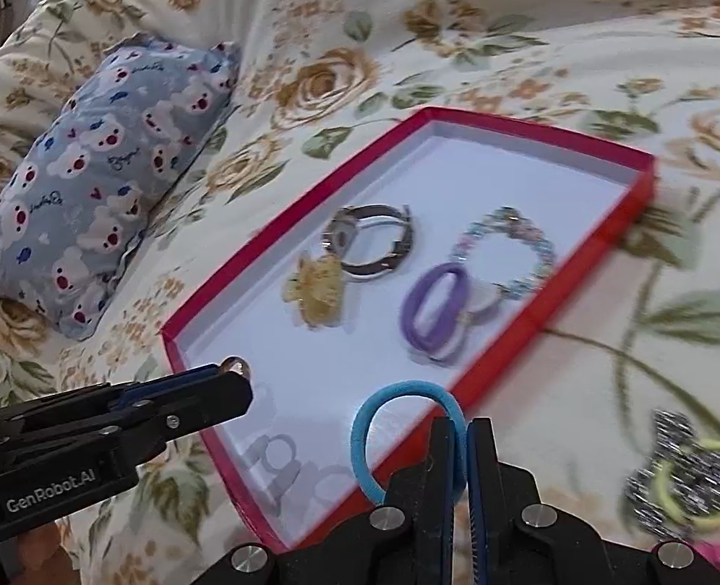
which nearer pixel 663,54 vs pixel 100,314 = Pixel 663,54.
pixel 448,70 range from camera = 46 centimetres.
3D distance between pixel 448,70 and the blue patterned pillow seen at 112,179 = 50 centimetres.
shallower of pixel 318,416 and the blue patterned pillow seen at 112,179 = Pixel 318,416.
pixel 520,178 depth value = 28 centimetres.
